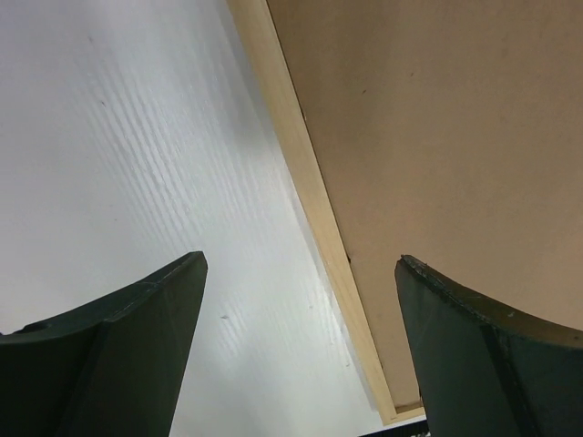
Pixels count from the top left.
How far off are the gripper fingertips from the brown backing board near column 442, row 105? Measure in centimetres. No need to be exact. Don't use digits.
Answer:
twelve centimetres
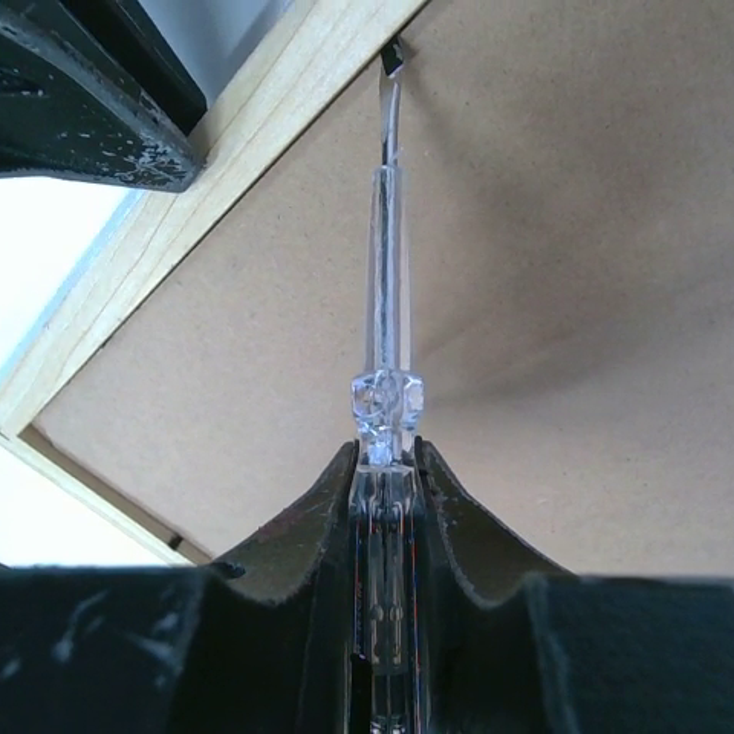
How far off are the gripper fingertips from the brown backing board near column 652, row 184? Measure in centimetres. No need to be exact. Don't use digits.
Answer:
eight centimetres
